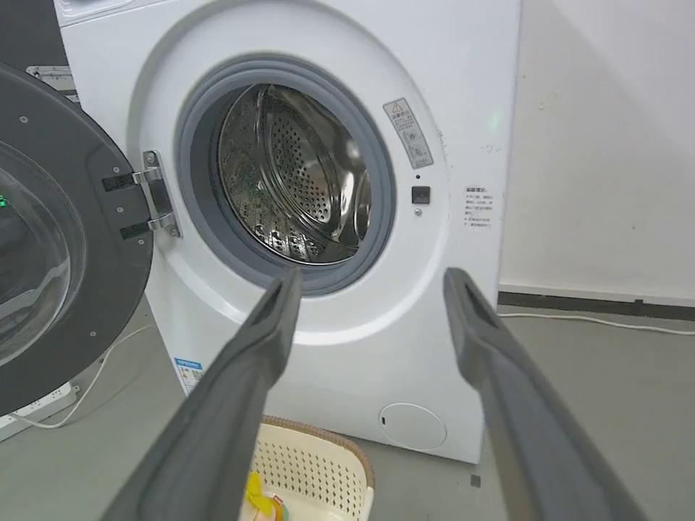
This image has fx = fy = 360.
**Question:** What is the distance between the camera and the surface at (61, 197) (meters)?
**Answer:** Approximately 0.466 meters.

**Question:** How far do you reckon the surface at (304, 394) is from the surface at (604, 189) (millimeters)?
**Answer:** Approximately 799 millimeters.

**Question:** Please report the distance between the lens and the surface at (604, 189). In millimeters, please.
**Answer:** Approximately 794 millimeters.

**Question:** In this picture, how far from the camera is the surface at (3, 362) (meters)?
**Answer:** Approximately 0.466 meters.

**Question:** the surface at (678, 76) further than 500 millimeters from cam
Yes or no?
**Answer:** Yes.

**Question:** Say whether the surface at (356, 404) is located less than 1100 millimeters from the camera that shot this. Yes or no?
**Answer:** Yes.

